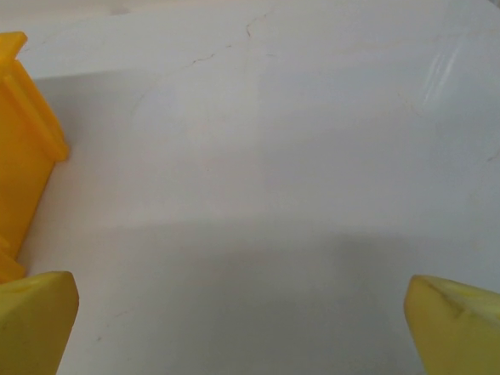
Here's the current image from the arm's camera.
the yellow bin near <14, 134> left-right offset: 5.0 inches to the left
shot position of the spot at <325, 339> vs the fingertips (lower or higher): lower
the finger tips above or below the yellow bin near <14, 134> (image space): below
